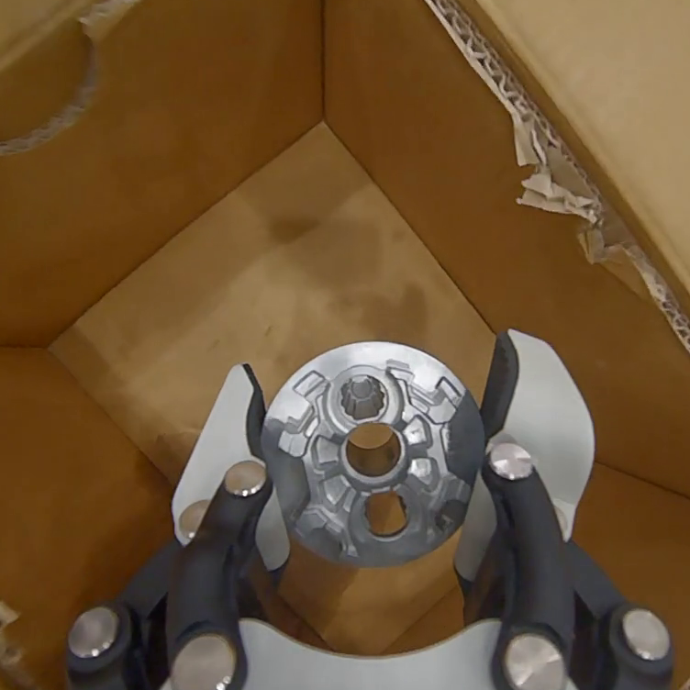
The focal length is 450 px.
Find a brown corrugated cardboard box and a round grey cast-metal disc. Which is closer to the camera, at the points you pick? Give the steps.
Brown corrugated cardboard box: at (144, 128), depth ≈ 16.4 cm
Round grey cast-metal disc: at (393, 384), depth ≈ 11.9 cm
Compare the depths: 11.9 < 16.4
Closer: round grey cast-metal disc
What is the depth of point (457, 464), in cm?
11.9
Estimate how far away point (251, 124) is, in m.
0.218
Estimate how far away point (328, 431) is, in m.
0.117
